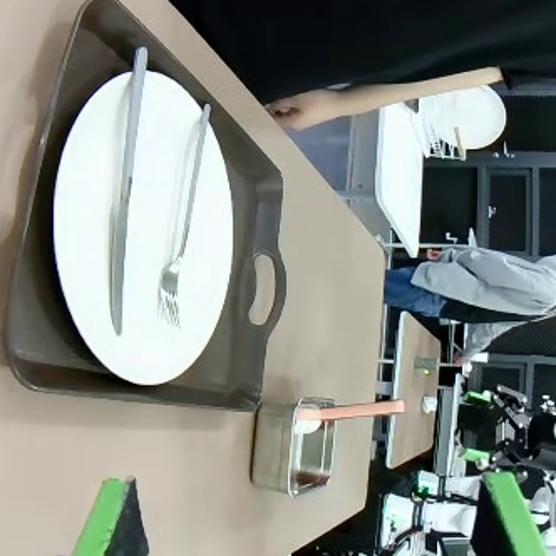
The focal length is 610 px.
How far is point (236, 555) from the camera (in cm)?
70.1
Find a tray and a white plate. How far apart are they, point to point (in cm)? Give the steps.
Tray: pixel (52, 359), depth ≈ 40.4 cm
White plate: pixel (153, 354), depth ≈ 49.5 cm
Difference in the image plane ≈ 5.2 cm
Depth difference = 49.5 - 40.4 = 9.1 cm
Total distance = √(difference in the image plane² + depth difference²) = √(5.2² + 9.1²) = 10.5 cm
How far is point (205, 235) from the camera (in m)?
0.563
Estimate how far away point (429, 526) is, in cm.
229.0
